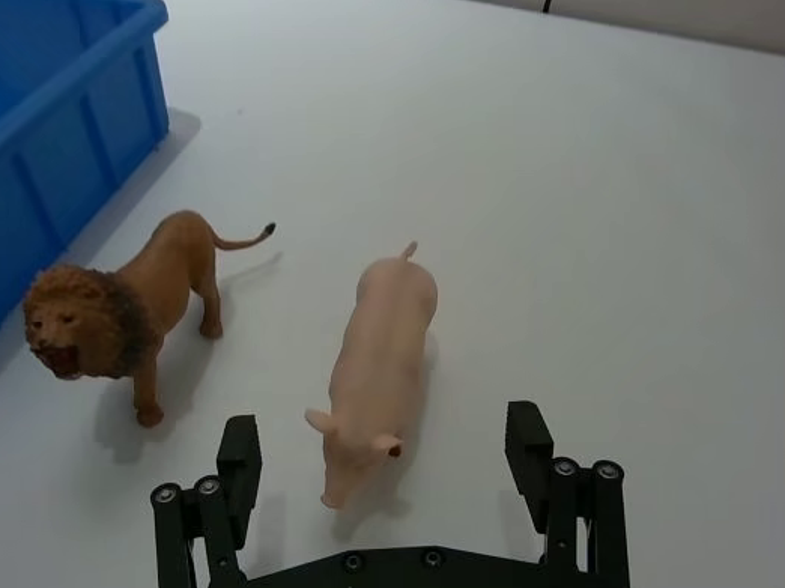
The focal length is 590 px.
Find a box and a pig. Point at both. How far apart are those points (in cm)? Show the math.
Box: pixel (54, 139), depth: about 24.7 cm
Pig: pixel (382, 355), depth: about 19.7 cm
Gap in the image plane: about 16.0 cm
Depth gap = 24.7 - 19.7 = 5.0 cm
Total distance = sqrt(gap in the image plane^2 + depth gap^2) = sqrt(16.0^2 + 5.0^2) = 16.8 cm
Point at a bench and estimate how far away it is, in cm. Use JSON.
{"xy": [639, 214], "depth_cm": 32.0}
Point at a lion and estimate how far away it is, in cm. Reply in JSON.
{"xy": [136, 304], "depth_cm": 18.6}
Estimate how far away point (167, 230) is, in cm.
22.1
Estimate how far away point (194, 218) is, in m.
0.231
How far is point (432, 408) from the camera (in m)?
0.234
